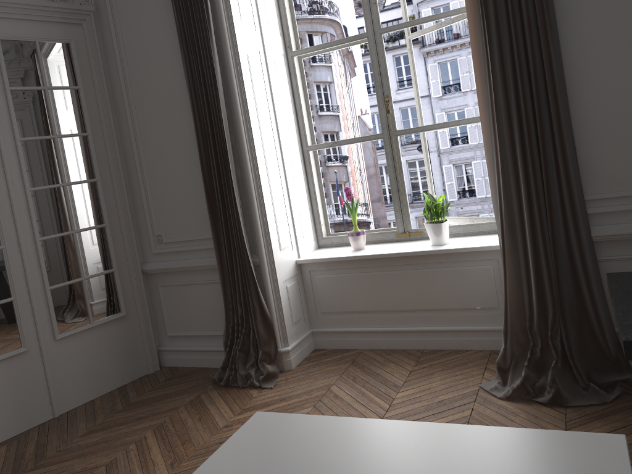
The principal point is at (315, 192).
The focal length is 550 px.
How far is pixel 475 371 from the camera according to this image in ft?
10.7

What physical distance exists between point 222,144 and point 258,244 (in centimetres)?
71

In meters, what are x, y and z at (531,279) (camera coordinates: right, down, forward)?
(1.14, 0.46, 2.89)

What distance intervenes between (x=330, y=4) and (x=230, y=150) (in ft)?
13.0

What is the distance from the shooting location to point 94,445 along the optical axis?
3112mm

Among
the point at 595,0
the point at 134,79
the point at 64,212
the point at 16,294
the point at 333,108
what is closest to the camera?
the point at 595,0

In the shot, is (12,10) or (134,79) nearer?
(12,10)

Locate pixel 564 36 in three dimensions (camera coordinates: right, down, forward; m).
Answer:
(1.29, -0.81, 2.83)

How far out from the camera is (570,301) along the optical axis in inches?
112

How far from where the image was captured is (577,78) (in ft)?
9.27

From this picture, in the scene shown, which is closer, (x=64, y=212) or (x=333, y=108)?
(x=64, y=212)

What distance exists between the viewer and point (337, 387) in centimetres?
334

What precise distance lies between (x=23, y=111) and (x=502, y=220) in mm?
3079

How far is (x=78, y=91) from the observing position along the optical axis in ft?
12.8

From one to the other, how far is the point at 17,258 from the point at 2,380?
0.75 meters

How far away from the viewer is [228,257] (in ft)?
12.3

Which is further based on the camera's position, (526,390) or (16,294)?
(16,294)

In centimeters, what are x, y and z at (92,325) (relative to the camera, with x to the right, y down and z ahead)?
(-156, 93, 382)

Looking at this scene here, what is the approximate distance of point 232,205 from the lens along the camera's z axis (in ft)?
12.1

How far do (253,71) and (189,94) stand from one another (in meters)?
0.46

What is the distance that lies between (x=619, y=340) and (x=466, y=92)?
416cm

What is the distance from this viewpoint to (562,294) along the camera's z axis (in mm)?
2820

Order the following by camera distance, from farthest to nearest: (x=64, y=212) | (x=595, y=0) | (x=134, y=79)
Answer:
(x=134, y=79) > (x=64, y=212) > (x=595, y=0)
